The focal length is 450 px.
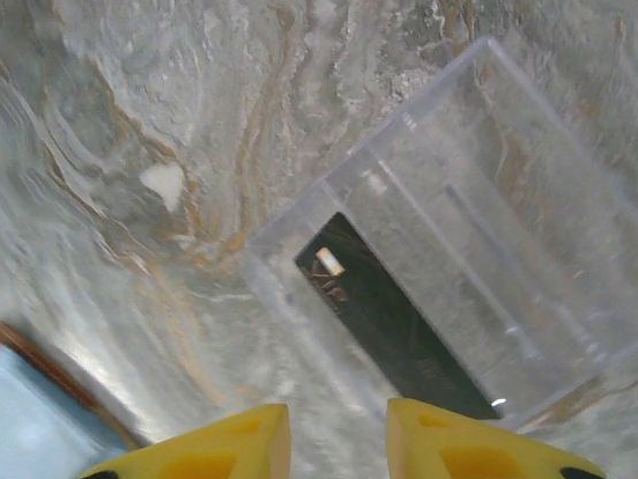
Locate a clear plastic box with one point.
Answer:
(517, 194)

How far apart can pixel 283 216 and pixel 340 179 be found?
0.030 meters

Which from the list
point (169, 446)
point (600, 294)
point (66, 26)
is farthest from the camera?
point (66, 26)

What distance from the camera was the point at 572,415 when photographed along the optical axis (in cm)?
18.7

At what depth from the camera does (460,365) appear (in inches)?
5.54

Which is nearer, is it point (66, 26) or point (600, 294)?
point (600, 294)

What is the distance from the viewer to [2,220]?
0.682ft

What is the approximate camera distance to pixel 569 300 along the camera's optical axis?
0.190 m

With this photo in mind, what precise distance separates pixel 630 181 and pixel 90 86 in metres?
0.244

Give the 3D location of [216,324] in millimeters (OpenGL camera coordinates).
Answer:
(-45, -37, -199)

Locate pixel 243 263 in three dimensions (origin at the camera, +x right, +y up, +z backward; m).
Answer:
(-0.033, -0.011, -0.200)

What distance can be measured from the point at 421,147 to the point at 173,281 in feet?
0.407

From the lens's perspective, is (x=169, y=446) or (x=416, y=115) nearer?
(x=169, y=446)

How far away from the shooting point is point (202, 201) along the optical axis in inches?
7.98

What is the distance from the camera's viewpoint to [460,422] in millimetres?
76

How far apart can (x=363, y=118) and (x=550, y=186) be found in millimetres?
87

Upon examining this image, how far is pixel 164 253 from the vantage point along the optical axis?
202 mm

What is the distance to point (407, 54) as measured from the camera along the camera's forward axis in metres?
0.200
